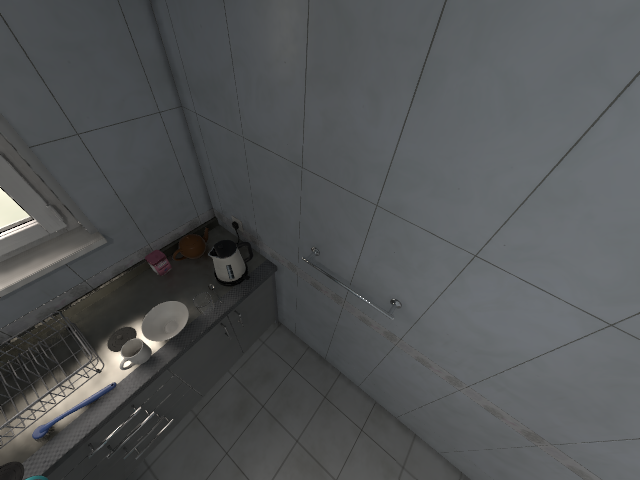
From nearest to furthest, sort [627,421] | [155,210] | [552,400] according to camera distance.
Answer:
[627,421]
[552,400]
[155,210]

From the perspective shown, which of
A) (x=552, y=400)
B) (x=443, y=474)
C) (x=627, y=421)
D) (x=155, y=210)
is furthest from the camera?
(x=443, y=474)

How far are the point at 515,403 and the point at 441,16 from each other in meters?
1.18

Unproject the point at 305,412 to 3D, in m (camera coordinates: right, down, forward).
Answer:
(-0.097, 1.155, 1.660)

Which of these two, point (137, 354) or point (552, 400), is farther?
point (137, 354)

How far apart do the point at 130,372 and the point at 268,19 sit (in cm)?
136.1

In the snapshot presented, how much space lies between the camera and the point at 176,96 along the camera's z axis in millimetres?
1076

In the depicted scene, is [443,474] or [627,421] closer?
[627,421]

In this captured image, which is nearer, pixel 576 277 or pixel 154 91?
pixel 576 277

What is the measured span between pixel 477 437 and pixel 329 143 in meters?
1.49

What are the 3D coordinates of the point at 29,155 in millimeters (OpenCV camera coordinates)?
(-960, -279, 819)

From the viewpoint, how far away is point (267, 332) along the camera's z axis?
1992 mm

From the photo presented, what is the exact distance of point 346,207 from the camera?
848 millimetres

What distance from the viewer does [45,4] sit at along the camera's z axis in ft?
2.28

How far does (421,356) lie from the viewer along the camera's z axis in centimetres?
108.2

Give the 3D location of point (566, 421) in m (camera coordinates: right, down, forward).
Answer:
(0.787, 0.580, 0.792)

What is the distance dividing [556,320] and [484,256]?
0.23 meters

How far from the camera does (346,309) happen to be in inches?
49.28

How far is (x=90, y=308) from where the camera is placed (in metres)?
1.20

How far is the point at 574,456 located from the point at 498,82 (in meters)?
1.25

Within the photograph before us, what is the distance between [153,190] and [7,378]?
92.8cm

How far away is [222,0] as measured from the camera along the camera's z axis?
68.8cm

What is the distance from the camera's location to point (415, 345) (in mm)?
1062
